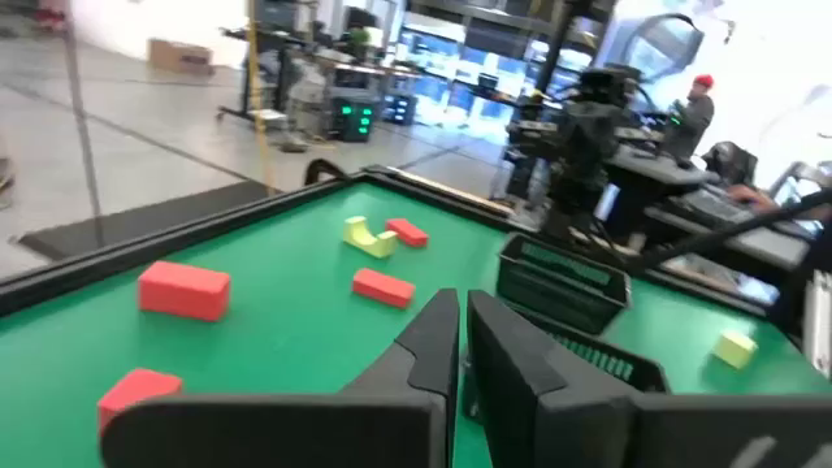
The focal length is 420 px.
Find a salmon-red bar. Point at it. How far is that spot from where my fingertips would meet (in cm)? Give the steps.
Where the fingertips would meet: pixel (458, 311), depth ≈ 11.0 cm
Salmon-red bar: pixel (183, 290), depth ≈ 34.2 cm
Ahead = object depth - fingertip depth = 34.2 - 11.0 = 23.2 cm
Right of the fingertips ≈ -20.3 cm
Down from the fingertips ≈ 2.4 cm
Distance = sqrt(ahead^2 + right^2 + down^2) = sqrt(23.2^2 + (-20.3)^2 + 2.4^2) = 30.9 cm
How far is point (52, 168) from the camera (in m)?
2.615
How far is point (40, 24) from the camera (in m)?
5.243
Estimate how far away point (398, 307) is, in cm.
45.0
